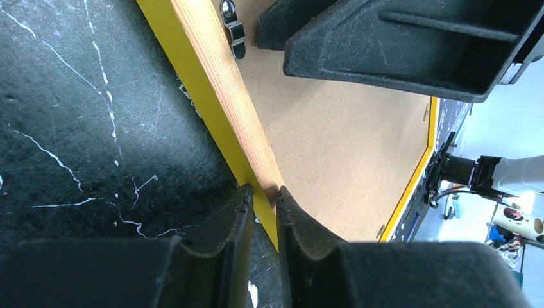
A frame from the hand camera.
how far in front of the tool tip is the small metal clip at (233,25), along the approach
[meters] Answer in JSON. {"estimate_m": 0.029}
How far must the jaws travel forward to reach the level of the brown backing board at (346,129) in meters? Answer in JSON. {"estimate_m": 0.075}
Lateral shift needed to align the end effector with the small metal clip at (233,25) in meters? Answer in JSON. Positive means left. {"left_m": 0.011}
What lateral correction lines the TCP up with the brown backing board at (346,129) in meters? Answer in JSON. Count left as positive. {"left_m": -0.065}
